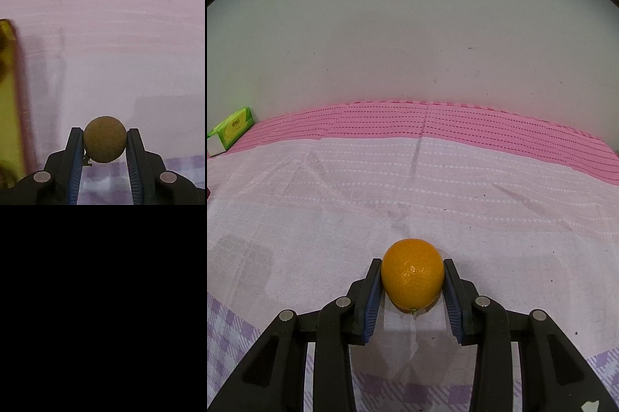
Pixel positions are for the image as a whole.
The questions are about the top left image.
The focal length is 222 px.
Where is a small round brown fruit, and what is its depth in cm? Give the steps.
Pixel: (105, 138)
Edge pixels: (105, 116), (105, 163)
Size in pixels = 163 − 116 = 47 px
True size ≈ 2.5 cm
Depth = focal length × true size ÷ size in pixels = 222 × 2.5 ÷ 47 = 11.8 cm
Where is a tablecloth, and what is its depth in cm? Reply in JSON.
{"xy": [139, 63], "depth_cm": 24.3}
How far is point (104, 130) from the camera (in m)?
0.112
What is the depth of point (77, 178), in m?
0.088
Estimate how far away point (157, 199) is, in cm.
6.9
